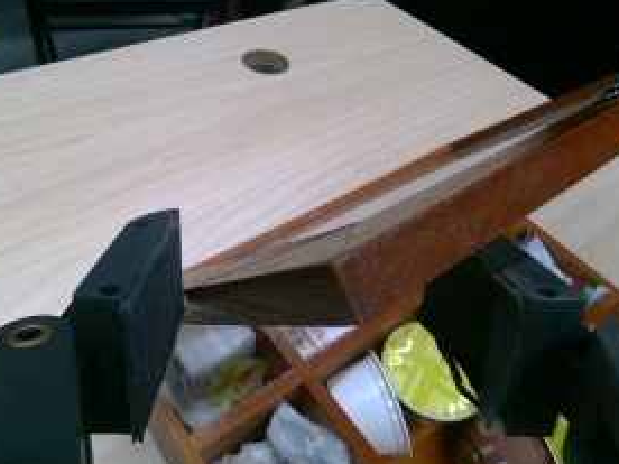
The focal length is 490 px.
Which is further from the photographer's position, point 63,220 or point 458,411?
point 63,220

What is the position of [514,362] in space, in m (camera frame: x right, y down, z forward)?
(0.029, 0.018, 0.072)

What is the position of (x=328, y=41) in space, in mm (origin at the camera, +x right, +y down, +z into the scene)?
(21, -218, 554)

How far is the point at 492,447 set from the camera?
0.231 meters

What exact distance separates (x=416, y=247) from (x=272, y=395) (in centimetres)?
17.0

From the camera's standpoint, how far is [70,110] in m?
0.389

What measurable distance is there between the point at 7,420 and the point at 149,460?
8.37 inches

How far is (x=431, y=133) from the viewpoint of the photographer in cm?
47.1

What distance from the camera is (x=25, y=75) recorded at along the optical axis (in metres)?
0.407

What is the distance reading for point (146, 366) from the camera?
7.4 centimetres

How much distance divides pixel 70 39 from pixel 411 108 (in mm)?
1394

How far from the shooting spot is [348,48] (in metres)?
0.552

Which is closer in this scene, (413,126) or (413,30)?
(413,126)

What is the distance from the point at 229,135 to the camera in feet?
1.339

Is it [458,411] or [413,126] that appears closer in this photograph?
[458,411]

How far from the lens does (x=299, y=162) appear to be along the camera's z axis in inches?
15.90

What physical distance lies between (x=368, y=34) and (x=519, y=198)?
1.831 ft
